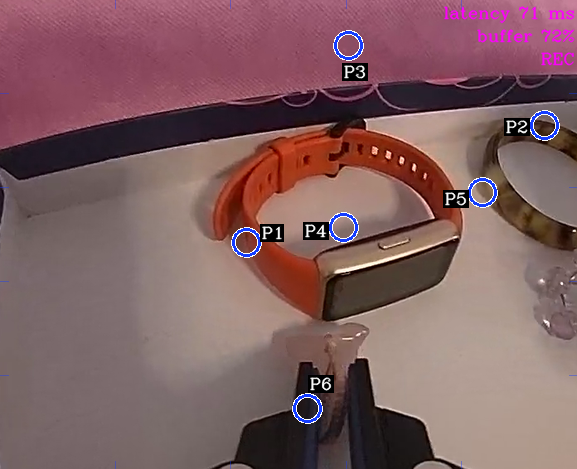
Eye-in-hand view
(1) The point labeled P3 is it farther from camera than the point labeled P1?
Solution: yes
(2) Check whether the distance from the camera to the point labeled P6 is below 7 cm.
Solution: no
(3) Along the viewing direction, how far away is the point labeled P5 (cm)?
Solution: 17.6 cm
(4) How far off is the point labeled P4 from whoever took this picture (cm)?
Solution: 16.3 cm
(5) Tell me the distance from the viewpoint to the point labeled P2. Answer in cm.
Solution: 18.9 cm
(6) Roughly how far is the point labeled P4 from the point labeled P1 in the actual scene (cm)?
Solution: 3.5 cm
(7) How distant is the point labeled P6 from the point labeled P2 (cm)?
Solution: 15.8 cm
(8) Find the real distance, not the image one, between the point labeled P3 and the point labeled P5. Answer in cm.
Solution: 9.8 cm
